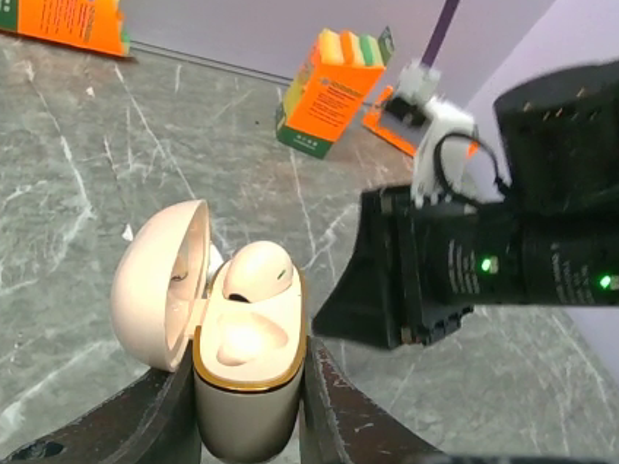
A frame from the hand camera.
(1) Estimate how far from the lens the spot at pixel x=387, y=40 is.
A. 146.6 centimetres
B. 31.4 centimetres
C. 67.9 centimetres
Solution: C
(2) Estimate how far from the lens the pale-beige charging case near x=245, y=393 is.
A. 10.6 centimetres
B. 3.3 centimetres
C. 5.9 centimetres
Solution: A
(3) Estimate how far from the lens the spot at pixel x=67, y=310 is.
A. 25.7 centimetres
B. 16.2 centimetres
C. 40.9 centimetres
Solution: C
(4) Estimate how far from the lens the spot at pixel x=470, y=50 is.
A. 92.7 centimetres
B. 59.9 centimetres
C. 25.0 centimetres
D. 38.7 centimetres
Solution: A
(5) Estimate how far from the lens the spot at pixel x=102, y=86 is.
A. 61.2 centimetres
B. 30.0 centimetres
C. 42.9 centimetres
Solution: A
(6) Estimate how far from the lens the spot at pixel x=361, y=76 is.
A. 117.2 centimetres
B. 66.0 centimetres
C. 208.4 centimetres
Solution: B
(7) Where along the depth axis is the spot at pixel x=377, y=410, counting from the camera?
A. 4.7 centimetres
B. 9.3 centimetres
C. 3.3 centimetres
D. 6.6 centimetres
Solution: B
